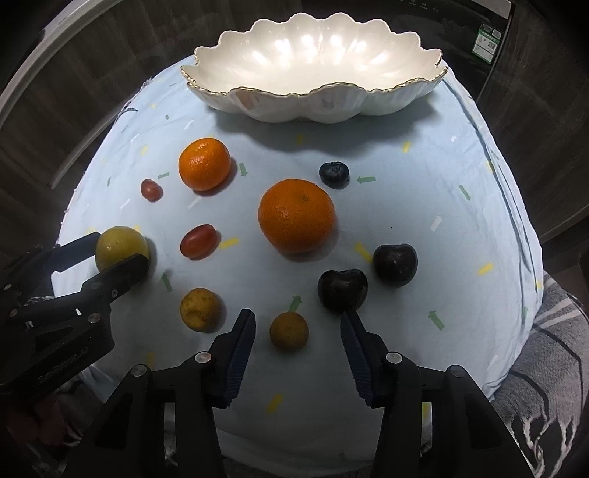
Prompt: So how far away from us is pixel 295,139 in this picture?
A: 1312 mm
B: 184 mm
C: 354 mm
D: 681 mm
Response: B

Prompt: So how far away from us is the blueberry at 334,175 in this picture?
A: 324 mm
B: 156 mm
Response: B

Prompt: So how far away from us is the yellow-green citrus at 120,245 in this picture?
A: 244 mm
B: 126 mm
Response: B

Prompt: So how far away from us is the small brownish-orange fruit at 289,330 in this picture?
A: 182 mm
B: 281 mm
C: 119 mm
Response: C

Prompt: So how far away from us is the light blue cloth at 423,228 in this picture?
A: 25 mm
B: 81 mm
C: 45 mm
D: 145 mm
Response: D

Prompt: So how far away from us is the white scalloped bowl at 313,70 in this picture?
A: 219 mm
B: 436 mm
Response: A

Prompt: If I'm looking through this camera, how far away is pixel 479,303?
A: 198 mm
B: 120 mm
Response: B

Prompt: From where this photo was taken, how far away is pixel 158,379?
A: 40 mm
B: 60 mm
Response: B

